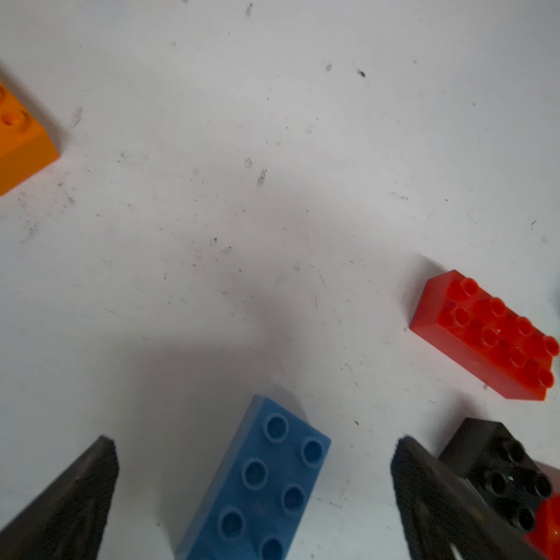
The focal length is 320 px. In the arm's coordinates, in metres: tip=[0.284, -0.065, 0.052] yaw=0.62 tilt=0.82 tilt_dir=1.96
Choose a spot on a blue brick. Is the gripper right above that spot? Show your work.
Blue brick: pixel (243, 526)
Spot straight below the gripper: (239, 440)
Gap right in the picture: about 0.001 m
Gap up in the picture: about -0.024 m
Picture right, in the arm's axes = (cos(yaw), sin(yaw)) = (cos(0.62), sin(0.62)) = (0.814, 0.581)
Picture up, in the arm's axes = (-sin(yaw), cos(yaw)) = (-0.581, 0.814)
Move = gap right * picture right + gap up * picture up = 0.001 * (0.814, 0.581) + (-0.024) * (-0.581, 0.814) = (0.015, -0.019) m
New position = tip + move = (0.284, -0.065) + (0.015, -0.019) = (0.299, -0.084) m
Distance to move = sqrt(0.015^2 + (-0.019)^2) = 0.024 m
Lined up (within 0.02 m)? 0.024 >= 0.02, so no
